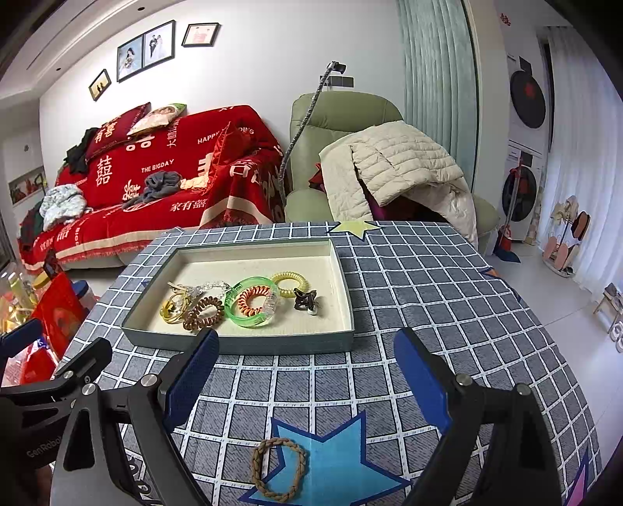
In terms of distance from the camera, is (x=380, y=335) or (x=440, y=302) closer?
(x=380, y=335)

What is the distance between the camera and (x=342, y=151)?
0.798 meters

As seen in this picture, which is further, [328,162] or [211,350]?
[328,162]

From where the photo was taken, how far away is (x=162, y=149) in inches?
54.71

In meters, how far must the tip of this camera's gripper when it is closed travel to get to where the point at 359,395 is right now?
0.128

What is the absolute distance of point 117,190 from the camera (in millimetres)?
1427

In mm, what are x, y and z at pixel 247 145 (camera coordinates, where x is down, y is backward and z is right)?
(-700, -1243, -332)

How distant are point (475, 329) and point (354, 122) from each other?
1.314 meters

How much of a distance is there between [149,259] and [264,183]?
2.332ft

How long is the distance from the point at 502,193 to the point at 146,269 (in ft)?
6.577

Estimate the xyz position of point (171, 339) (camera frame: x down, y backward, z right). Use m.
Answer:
(0.086, -0.238, -0.154)

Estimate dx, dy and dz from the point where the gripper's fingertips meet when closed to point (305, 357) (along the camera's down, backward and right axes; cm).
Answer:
(6.3, -11.9, -0.1)

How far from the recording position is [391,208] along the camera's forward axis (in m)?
0.707

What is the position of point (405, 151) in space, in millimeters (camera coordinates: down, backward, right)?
(-369, -663, 326)

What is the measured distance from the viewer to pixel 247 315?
11.65 inches

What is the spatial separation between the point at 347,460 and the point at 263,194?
97.9 centimetres

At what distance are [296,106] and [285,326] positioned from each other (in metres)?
1.312

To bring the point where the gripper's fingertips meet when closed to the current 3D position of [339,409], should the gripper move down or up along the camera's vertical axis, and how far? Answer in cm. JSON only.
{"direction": "down", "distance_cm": 9.7}

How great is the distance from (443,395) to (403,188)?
663 millimetres

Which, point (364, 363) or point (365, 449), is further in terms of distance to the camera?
point (364, 363)

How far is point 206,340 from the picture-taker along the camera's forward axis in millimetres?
97

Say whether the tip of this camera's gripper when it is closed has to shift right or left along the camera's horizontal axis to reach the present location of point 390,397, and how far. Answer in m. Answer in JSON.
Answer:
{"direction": "right", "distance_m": 0.082}

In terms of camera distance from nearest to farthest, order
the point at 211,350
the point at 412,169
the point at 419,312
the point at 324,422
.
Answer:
the point at 211,350
the point at 324,422
the point at 419,312
the point at 412,169

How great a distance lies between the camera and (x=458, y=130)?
0.946 meters

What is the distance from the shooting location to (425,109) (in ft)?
3.889

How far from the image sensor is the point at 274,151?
148.4 centimetres

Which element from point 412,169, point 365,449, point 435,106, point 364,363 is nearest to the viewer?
point 365,449
